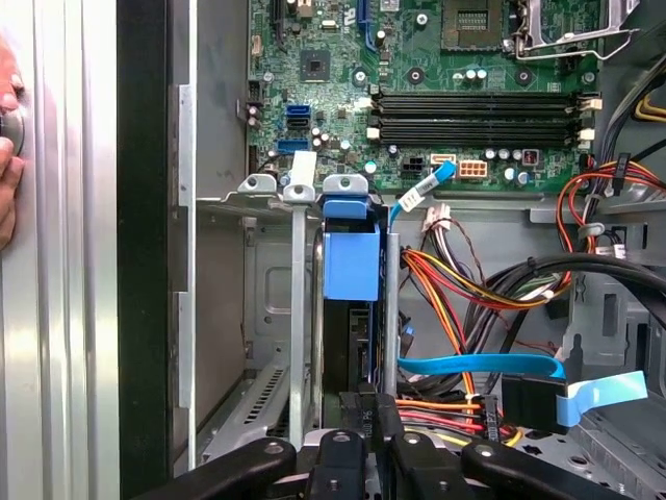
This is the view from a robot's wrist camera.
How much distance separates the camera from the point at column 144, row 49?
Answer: About 14.6 cm from the camera.
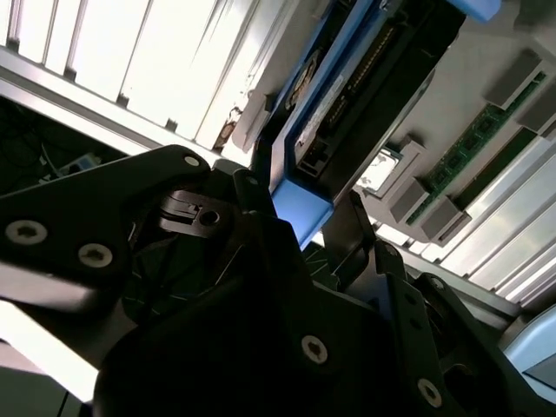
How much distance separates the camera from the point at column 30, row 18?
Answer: About 23.2 cm from the camera.
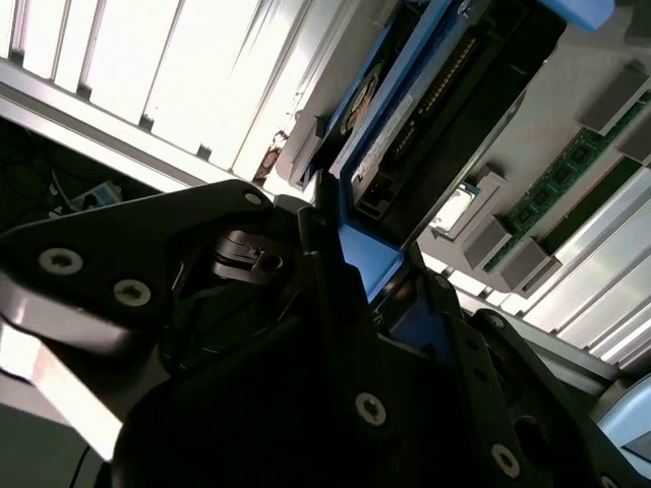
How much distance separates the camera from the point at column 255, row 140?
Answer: About 26.2 cm from the camera.
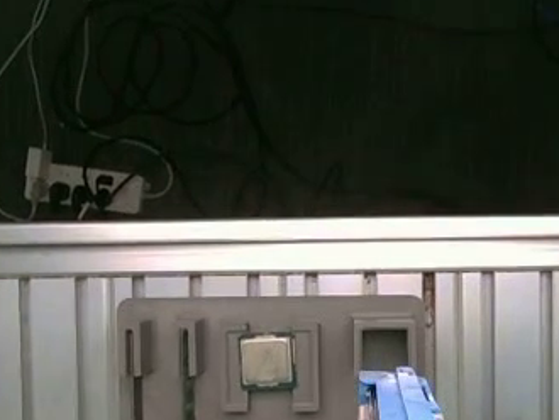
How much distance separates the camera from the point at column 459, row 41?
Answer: About 127.9 cm from the camera.
